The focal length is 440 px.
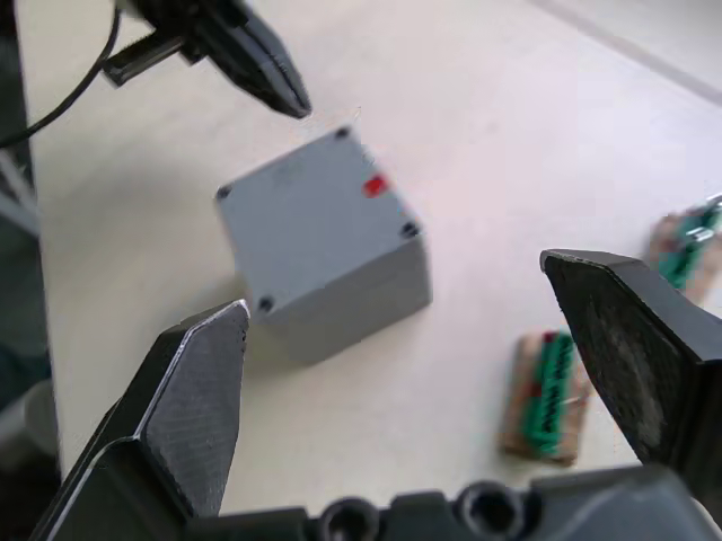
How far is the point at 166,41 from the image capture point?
8.34 inches

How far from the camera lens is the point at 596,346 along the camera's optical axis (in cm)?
8.4

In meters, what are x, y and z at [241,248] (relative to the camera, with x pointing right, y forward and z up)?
(-0.047, 0.175, 0.007)

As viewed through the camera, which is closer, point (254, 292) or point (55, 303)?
point (254, 292)

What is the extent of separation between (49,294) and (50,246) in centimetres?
3.7

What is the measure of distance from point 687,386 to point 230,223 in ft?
0.528

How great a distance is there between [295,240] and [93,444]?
0.118m

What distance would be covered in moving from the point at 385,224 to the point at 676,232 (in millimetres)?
131

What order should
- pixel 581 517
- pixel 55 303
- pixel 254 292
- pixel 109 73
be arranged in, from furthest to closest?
1. pixel 55 303
2. pixel 109 73
3. pixel 254 292
4. pixel 581 517

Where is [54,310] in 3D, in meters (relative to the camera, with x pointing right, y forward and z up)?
(-0.186, 0.264, -0.026)

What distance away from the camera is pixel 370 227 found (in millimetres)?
170

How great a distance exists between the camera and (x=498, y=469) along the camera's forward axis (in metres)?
0.175

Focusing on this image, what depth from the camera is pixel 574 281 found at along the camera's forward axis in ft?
0.297

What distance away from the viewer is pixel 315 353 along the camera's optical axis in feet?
0.655

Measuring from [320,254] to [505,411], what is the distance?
10.1 cm

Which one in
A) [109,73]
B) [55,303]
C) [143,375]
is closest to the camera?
[143,375]

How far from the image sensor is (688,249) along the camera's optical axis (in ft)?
0.591

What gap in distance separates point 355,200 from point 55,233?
232mm

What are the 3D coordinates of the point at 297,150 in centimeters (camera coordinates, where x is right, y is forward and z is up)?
(-2.9, 19.7, 5.2)

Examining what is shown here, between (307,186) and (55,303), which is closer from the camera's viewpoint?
(307,186)

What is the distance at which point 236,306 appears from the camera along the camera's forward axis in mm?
103

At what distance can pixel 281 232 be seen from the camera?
0.175 m

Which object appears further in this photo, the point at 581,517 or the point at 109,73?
the point at 109,73
